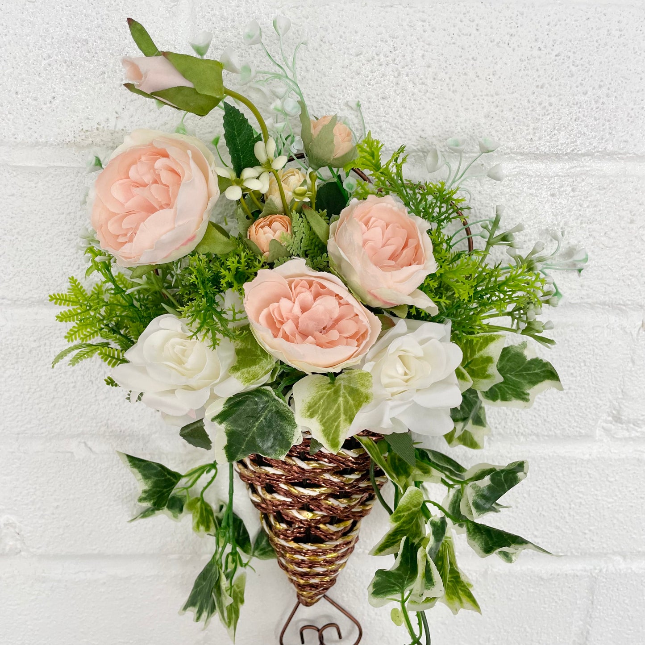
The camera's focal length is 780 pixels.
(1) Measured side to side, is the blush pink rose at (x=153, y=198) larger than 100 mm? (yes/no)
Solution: no
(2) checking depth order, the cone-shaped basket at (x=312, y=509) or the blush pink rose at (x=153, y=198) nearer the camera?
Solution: Looks like the blush pink rose.
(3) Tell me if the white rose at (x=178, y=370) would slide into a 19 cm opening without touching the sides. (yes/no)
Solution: yes
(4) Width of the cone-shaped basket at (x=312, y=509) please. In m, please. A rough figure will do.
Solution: 0.07 m
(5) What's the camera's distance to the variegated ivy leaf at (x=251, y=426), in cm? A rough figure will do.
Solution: The depth is 42 cm.
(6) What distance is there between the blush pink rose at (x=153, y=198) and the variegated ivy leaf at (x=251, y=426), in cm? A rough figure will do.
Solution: 13 cm or so.
